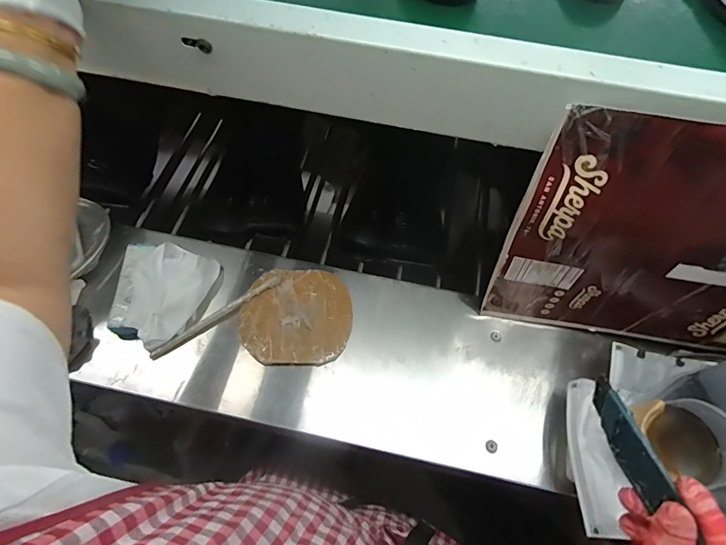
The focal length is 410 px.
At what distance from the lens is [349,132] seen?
840mm

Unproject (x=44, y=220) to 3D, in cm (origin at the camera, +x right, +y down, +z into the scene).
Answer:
(-24.9, -4.1, 31.9)

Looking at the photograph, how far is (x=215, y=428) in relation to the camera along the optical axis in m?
0.882

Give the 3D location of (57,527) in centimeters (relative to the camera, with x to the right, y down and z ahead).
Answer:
(-15.6, 13.0, 20.7)

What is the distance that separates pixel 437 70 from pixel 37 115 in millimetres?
320

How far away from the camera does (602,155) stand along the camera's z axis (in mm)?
366

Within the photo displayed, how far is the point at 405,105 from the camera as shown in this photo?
1.285 feet

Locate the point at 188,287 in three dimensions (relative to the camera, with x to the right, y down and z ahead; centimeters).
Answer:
(-24.3, 2.1, 56.6)

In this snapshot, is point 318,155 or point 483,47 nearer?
point 483,47

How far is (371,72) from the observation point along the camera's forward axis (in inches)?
14.48

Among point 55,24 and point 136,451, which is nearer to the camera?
point 55,24

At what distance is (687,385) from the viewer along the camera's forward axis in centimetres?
47.8

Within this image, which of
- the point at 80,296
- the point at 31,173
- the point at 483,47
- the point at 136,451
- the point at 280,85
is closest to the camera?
the point at 31,173

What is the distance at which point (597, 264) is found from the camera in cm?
46.3

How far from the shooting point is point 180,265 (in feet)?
1.900

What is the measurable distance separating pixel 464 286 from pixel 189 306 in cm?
41.5

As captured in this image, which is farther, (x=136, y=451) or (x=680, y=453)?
(x=136, y=451)

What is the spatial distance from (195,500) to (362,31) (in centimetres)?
39.2

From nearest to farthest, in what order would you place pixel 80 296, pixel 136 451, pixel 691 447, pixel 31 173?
1. pixel 31 173
2. pixel 691 447
3. pixel 80 296
4. pixel 136 451

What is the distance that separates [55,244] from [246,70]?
225 mm

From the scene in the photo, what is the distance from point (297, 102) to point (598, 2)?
1.065 ft

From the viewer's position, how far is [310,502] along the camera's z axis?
13.43 inches

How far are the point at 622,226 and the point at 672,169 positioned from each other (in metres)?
0.071
